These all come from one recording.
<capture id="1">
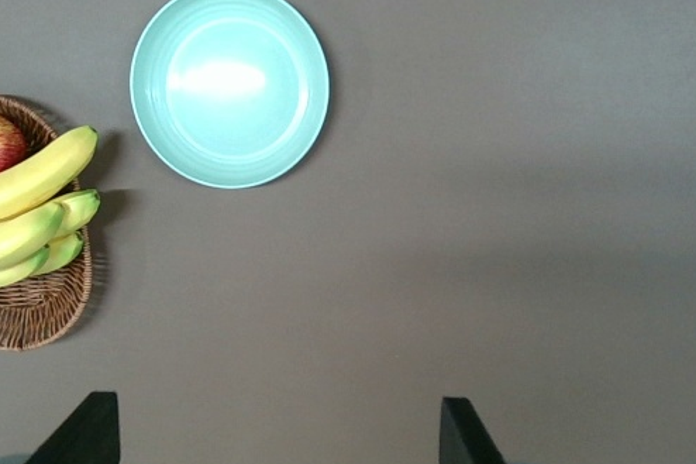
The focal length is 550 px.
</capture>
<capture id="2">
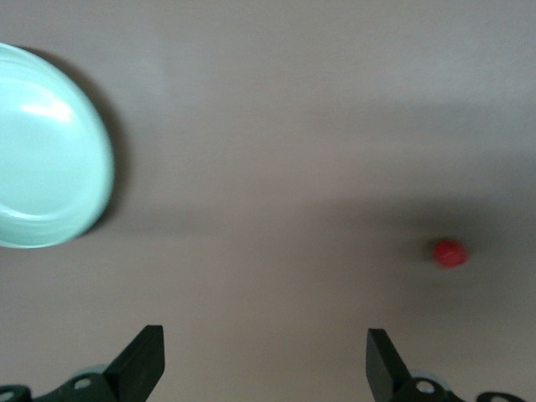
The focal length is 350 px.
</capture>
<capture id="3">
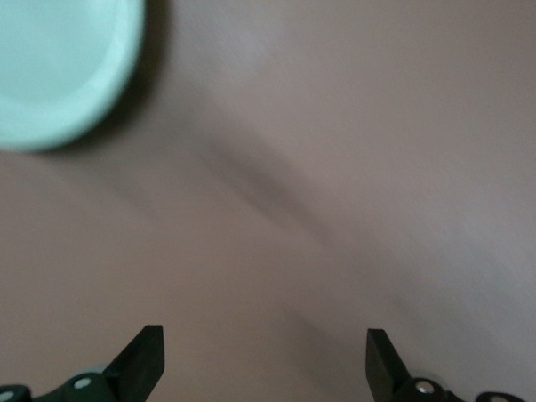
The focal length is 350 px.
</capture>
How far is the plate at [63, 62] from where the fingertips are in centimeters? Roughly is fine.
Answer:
Close to 24cm.
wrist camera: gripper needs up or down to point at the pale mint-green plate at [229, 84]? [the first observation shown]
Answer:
Move the hand up.
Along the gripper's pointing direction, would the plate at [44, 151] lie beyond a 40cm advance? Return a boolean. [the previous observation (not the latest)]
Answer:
False
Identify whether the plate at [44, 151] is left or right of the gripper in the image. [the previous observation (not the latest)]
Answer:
Pretty sure it's left.
